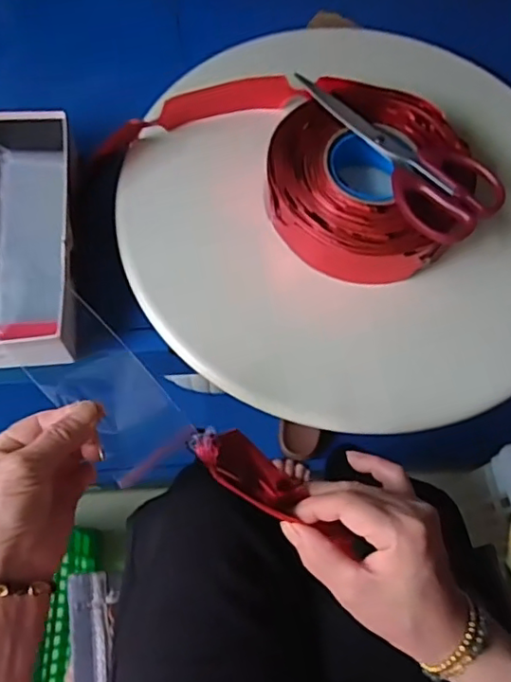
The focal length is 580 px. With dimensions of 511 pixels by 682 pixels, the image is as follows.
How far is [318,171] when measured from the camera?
1.592ft

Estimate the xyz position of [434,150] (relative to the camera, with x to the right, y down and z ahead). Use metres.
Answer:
(0.148, -0.157, 0.500)

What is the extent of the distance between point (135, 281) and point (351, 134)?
0.22 m

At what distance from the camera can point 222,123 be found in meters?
0.54

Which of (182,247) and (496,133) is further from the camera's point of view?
(496,133)

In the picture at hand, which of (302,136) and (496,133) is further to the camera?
(496,133)

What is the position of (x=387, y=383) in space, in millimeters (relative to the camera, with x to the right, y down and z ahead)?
(108, 35, 480)

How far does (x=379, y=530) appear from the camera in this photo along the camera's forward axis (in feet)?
1.02

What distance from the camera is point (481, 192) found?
0.48 m

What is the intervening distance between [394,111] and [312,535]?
370mm

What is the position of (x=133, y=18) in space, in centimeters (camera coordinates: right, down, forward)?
(-15.2, -39.8, 75.2)

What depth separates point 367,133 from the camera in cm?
49.6

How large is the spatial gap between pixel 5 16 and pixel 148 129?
0.26 meters

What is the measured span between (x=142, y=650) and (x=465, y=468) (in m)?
0.52

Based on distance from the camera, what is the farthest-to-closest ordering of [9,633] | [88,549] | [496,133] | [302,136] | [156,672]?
[88,549], [496,133], [302,136], [156,672], [9,633]

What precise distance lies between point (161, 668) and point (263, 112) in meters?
0.48

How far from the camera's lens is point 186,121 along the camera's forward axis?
54.4 centimetres

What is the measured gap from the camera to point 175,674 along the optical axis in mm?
440

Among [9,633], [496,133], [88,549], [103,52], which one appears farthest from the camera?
[88,549]

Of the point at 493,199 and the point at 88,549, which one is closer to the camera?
the point at 493,199

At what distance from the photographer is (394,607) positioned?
0.31 m

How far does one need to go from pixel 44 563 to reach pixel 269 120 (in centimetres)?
40.7

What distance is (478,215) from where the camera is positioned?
0.46m
